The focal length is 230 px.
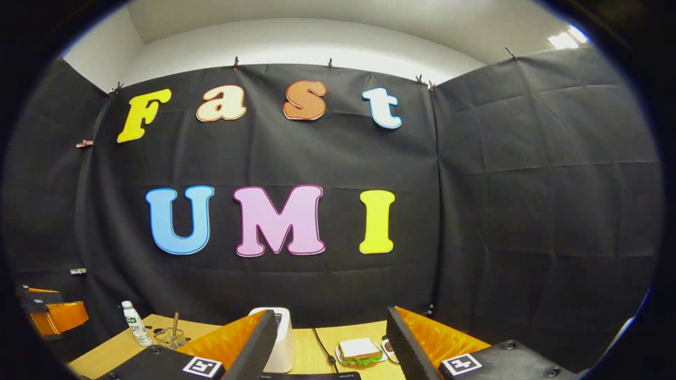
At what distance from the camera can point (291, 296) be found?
0.833m

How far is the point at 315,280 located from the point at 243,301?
1.082ft

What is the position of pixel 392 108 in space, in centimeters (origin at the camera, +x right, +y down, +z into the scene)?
(28.9, -50.1, 111.6)

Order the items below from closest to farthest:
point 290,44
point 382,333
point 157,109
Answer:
point 382,333 → point 157,109 → point 290,44

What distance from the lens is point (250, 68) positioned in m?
0.934

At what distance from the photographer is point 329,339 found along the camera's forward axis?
0.612 m

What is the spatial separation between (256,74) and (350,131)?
1.916 ft

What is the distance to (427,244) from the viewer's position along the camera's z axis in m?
1.039

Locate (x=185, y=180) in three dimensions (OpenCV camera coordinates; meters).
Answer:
(-0.644, -0.064, 0.800)

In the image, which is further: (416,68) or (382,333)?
(416,68)

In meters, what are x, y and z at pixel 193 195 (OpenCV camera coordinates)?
(-0.597, 0.012, 0.801)

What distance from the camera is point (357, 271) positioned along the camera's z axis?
0.922m

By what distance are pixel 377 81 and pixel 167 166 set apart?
116.6 centimetres

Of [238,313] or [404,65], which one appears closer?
[238,313]

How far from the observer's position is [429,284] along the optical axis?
1.010 meters

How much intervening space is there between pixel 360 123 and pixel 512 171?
0.742 meters

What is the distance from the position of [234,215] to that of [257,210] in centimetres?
10.5

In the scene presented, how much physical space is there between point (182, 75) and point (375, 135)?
107.9 centimetres

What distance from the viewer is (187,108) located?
0.831 meters

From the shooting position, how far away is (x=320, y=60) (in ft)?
3.628

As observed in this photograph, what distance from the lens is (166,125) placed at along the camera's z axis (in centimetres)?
78.5

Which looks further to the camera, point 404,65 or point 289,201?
point 404,65

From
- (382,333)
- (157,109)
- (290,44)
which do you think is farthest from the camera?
(290,44)
